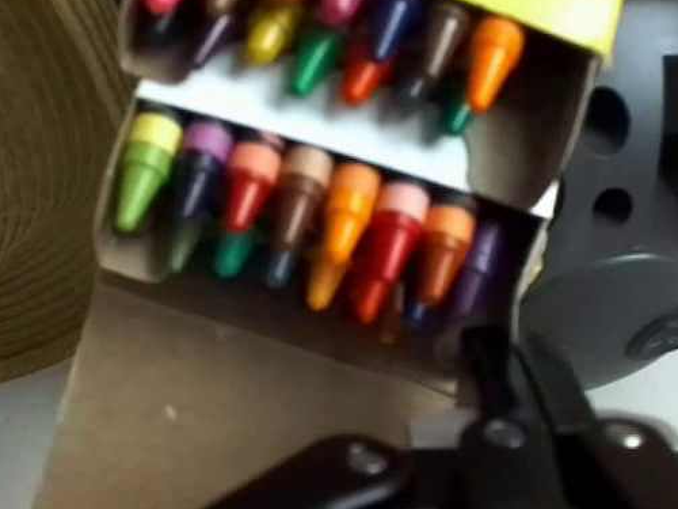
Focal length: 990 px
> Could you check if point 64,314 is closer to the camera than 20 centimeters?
no
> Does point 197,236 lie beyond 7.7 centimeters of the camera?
yes
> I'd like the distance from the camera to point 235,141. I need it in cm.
15.6 centimeters
